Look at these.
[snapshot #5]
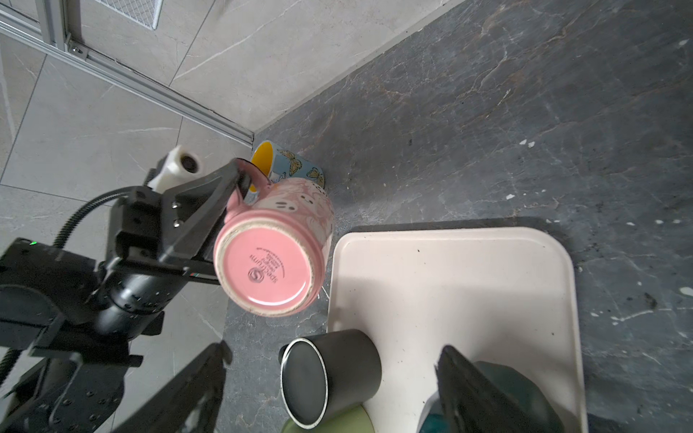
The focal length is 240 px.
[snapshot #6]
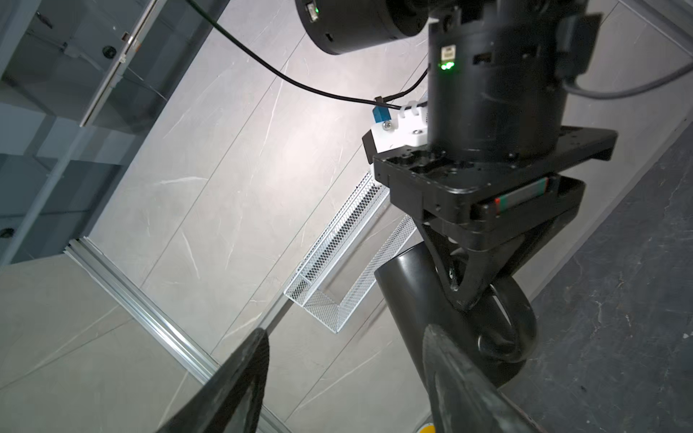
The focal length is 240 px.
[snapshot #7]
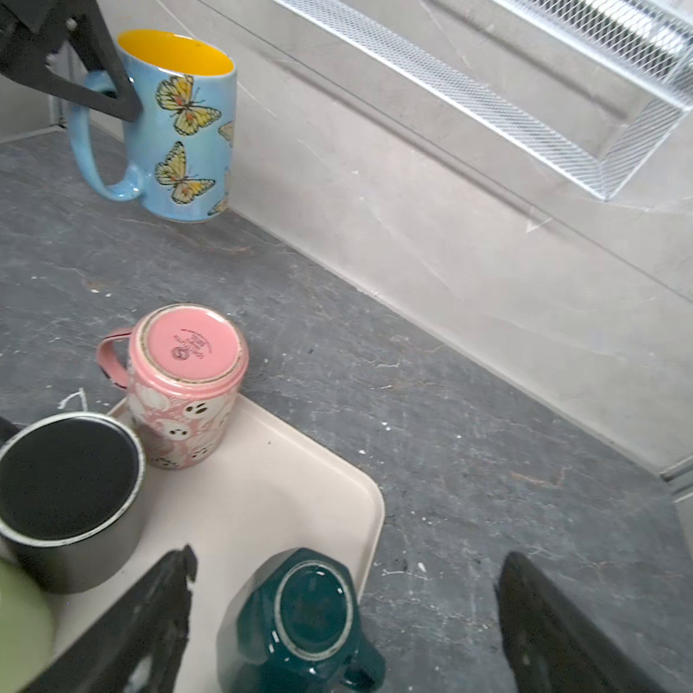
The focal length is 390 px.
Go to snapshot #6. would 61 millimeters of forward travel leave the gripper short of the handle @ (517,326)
No.
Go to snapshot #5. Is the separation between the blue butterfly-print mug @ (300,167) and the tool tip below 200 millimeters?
No.
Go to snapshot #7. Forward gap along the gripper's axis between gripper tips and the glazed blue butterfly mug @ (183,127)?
Roughly 266 millimeters.
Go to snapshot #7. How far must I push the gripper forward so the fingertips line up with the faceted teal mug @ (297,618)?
Roughly 70 millimeters.
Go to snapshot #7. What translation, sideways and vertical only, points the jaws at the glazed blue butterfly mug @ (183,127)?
Left 116 millimeters, up 94 millimeters.
